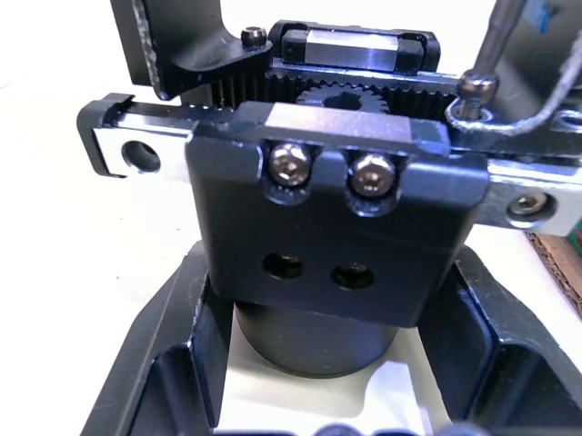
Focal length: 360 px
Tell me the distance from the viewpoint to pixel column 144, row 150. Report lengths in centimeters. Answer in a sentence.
Seen from the camera, pixel column 144, row 150 lies at a depth of 6.8 cm.
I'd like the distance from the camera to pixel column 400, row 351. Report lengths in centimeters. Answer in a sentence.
Along the camera's viewing axis, pixel column 400, row 351 is 9.4 cm out.
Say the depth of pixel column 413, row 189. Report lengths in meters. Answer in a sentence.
The camera sees pixel column 413, row 189 at a depth of 0.053 m.
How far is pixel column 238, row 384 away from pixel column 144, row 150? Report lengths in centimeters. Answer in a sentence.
As the crow flies, pixel column 238, row 384 to pixel column 144, row 150 is 5.9 cm.
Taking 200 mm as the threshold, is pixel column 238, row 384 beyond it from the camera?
Nope.
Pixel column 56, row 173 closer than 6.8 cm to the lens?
Nope.
